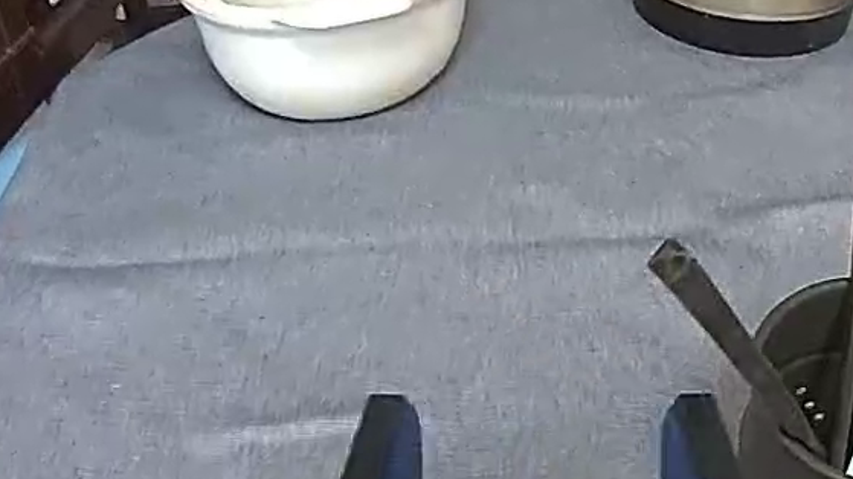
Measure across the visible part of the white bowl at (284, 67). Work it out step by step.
Actual span ~ 15.2 cm
Edges: (200, 41), (464, 16)
Span in pixels = sqrt((464 - 200)**2 + (41 - 16)**2) = 265 px
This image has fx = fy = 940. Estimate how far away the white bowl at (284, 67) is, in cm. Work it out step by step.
Distance = focal length * actual span / span in pixels = 940 * 15.2 / 265 = 53.9 cm
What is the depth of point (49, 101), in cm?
55.2
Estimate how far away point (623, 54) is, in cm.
59.1
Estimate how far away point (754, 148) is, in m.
0.51
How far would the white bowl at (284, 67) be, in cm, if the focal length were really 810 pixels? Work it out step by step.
Distance = focal length * actual span / span in pixels = 810 * 15.2 / 265 = 46.5 cm
